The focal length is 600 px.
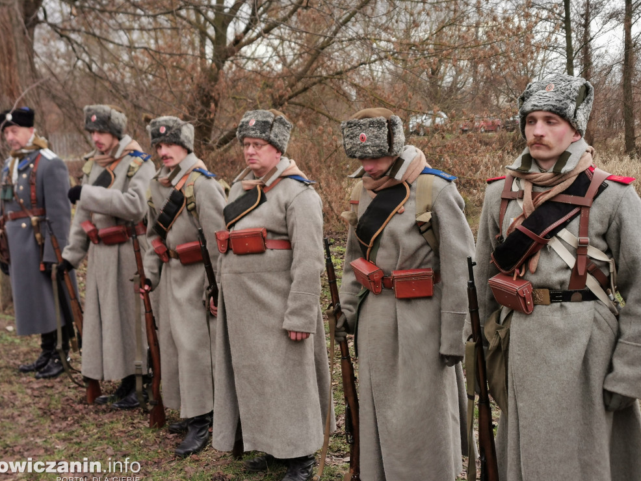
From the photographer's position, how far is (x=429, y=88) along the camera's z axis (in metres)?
7.42

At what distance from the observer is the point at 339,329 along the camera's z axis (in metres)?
3.60

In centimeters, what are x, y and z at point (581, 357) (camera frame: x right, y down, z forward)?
(112, 50, 259)

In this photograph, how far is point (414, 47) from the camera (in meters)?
6.92

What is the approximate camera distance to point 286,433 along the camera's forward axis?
155 inches

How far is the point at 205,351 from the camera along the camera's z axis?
15.6 ft

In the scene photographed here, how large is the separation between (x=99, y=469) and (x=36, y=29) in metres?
7.61

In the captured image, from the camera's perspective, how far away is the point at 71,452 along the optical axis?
487 centimetres

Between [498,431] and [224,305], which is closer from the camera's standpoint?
[498,431]

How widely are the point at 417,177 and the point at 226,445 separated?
2273mm

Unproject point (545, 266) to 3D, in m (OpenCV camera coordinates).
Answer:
(0.99, 0.12, 2.65)

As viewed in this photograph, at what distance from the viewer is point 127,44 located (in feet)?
30.7

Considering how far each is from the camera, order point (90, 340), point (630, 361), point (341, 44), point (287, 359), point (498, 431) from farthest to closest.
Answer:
point (341, 44) > point (90, 340) > point (287, 359) > point (498, 431) > point (630, 361)

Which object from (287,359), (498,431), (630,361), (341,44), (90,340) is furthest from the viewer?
(341,44)

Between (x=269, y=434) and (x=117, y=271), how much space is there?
2.37 meters

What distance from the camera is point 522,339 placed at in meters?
2.73

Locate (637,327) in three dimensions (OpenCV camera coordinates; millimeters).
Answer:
(1313, 360, 2511)

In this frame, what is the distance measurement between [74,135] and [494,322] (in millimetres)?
8763

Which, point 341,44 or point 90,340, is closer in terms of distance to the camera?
point 90,340

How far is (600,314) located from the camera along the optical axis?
2620 millimetres

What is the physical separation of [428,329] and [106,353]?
134 inches

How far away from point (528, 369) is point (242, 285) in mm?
1984

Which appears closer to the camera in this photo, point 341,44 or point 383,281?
point 383,281
